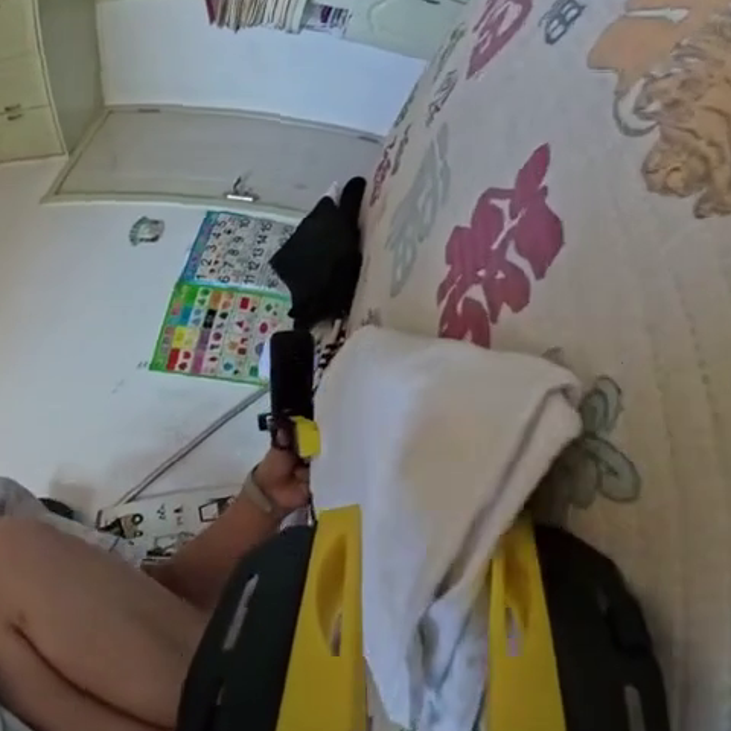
What's the depth to the point at (x=312, y=239)?
0.866m.
Estimate depth: the point at (x=70, y=338).
2.083m.
Compare the depth of the point at (x=450, y=178) and the point at (x=259, y=664); which is closer to the camera?
The point at (x=259, y=664).
Distance of the point at (x=233, y=212) from the lens?
2.629m.
Tell me which of the point at (x=562, y=302) and the point at (x=649, y=407) sits nearer to the lens.
The point at (x=649, y=407).
Report the point-to-point distance between the point at (x=450, y=178) and the point at (x=233, y=212).
2.562m.
